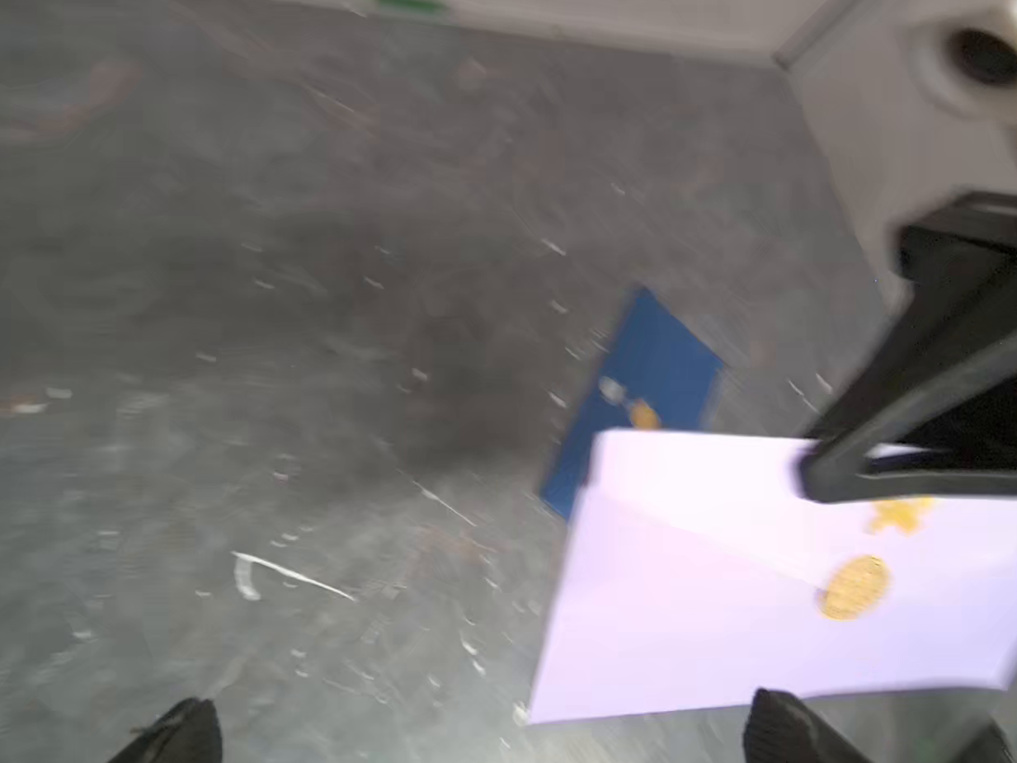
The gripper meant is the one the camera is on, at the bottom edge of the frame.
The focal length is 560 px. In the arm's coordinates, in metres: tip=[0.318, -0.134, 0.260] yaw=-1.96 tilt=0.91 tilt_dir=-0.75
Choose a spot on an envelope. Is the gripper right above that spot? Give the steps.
Envelope: at (765, 622)
Spot straight below the gripper: (304, 671)
Offset right in the picture ≈ 0.128 m
Offset up in the picture ≈ 0.019 m
Picture right, in the arm's axes = (cos(yaw), sin(yaw)) = (cos(-1.96), sin(-1.96)) = (-0.379, -0.925)
Picture up, in the arm's axes = (-sin(yaw), cos(yaw)) = (0.925, -0.379)
Move = offset right × picture right + offset up × picture up = 0.128 × (-0.379, -0.925) + 0.019 × (0.925, -0.379) = (-0.031, -0.126) m
Target = tip + move = (0.318, -0.134) + (-0.031, -0.126) = (0.287, -0.260) m
Length of the move = √((-0.031)² + (-0.126)²) = 0.130 m
Lined up (within 0.02 m)? 0.130 ≥ 0.02, so no
